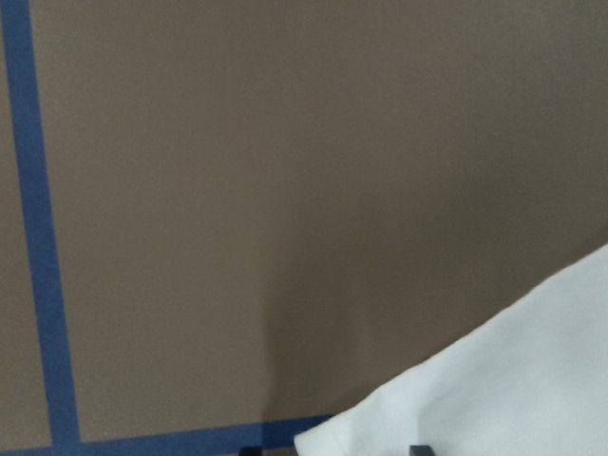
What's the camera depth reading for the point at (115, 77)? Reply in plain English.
The point at (115, 77) sits about 155 millimetres away.
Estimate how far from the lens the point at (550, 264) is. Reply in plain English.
160 millimetres.
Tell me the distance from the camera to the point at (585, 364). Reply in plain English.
159 millimetres from the camera.
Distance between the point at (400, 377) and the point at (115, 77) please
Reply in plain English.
Straight line: 146 millimetres.
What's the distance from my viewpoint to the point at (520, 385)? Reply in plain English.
Around 158 millimetres.
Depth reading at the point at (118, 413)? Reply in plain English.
Roughly 157 millimetres.
